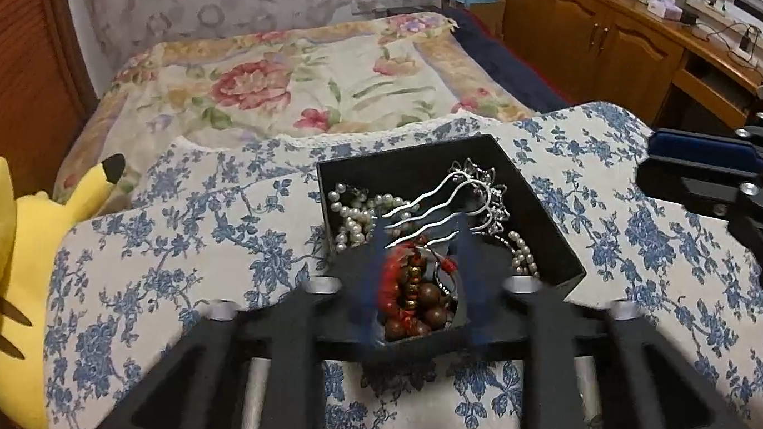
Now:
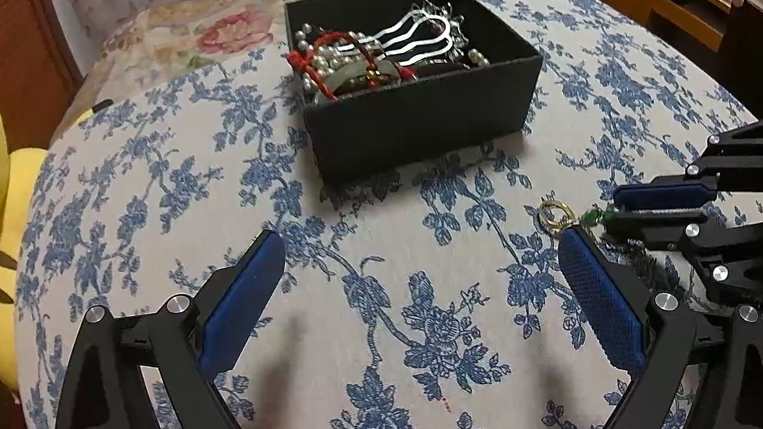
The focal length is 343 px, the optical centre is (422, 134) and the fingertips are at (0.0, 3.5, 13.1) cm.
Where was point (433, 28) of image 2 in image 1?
[473, 192]
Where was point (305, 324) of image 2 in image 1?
out of view
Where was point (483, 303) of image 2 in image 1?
out of view
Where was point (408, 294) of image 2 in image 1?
out of view
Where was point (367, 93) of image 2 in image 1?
[420, 337]
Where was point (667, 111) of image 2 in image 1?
[686, 266]
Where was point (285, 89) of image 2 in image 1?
[316, 245]
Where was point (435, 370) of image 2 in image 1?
out of view
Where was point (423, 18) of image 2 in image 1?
[465, 181]
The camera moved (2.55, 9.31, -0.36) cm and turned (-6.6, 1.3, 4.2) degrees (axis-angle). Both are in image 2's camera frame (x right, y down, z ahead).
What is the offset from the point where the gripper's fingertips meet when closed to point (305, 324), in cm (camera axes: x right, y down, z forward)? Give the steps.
Match in image 1: out of view, so can't triangulate
Depth ≈ 12.6 cm
Right of the camera ≈ -5.1 cm
Down from the camera ≈ 8.2 cm
Offset = (right, down, depth) − fingertips = (-5.1, 8.2, 12.6) − (0.0, 3.5, 13.1) = (-5.1, 4.7, -0.5) cm
Would closing now pinch that exact spot? no
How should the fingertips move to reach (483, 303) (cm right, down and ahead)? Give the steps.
Match in image 1: out of view, so can't triangulate
Depth ≈ 13.7 cm
Right of the camera ≈ 2.7 cm
Down from the camera ≈ 7.5 cm
Offset = (right, down, depth) − fingertips = (2.7, 7.5, 13.7) − (0.0, 3.5, 13.1) = (2.7, 4.0, 0.6) cm
Would closing now pinch that exact spot? no
